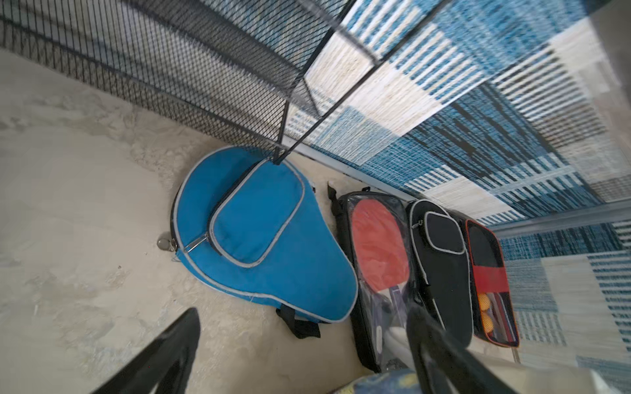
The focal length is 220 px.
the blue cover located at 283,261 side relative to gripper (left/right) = left
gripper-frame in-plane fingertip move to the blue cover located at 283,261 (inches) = left 1.1, down 4.9
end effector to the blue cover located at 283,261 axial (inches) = 6.4
